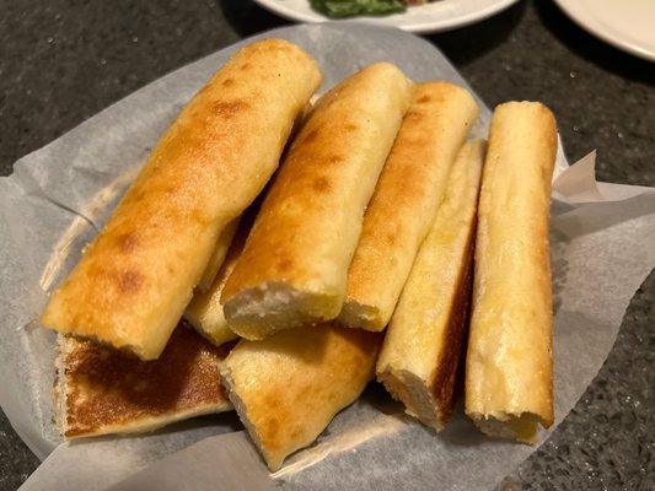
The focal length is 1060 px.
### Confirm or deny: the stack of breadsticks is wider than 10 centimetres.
yep

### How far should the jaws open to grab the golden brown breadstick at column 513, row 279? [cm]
To fit around the golden brown breadstick at column 513, row 279, the fingers should spread 2.6 centimetres.

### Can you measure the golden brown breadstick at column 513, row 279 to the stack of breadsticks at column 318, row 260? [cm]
The actual distance between the golden brown breadstick at column 513, row 279 and the stack of breadsticks at column 318, row 260 is close to 7.3 centimetres.

